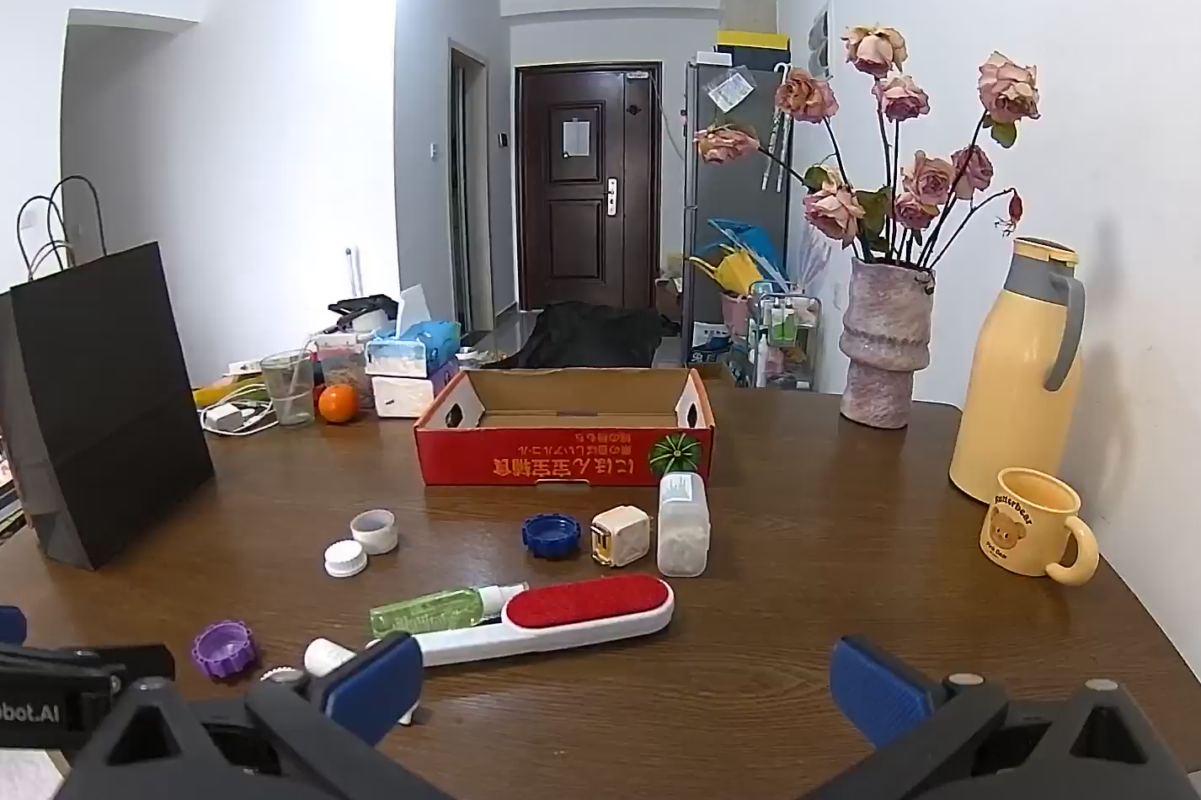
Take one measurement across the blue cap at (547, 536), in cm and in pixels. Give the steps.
Real size ≈ 5.3 cm
Edge pixels: (522, 536), (580, 536)
Size in pixels = 580 - 522 = 58 px
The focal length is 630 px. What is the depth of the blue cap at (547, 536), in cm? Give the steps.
Depth = focal length × real size / size in pixels = 630 × 5.3 / 58 = 57.6 cm
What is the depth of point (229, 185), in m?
2.691
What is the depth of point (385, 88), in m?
2.472
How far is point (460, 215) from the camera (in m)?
3.838
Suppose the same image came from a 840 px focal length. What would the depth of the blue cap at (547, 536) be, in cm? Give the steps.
Depth = focal length × real size / size in pixels = 840 × 5.3 / 58 = 76.8 cm
